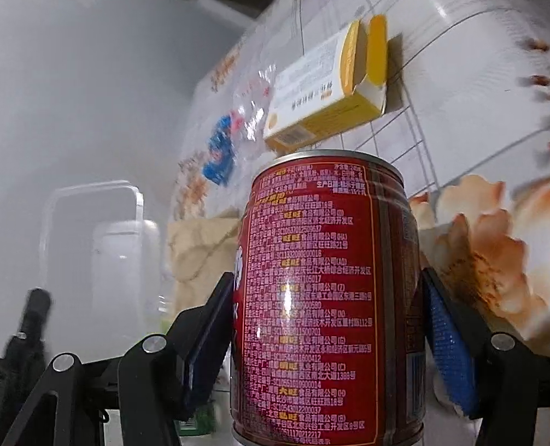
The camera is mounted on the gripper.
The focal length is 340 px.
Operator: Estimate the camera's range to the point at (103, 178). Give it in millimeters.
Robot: 593 millimetres
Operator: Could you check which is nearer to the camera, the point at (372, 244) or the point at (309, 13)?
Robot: The point at (372, 244)
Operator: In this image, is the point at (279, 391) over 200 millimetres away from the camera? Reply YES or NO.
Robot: NO
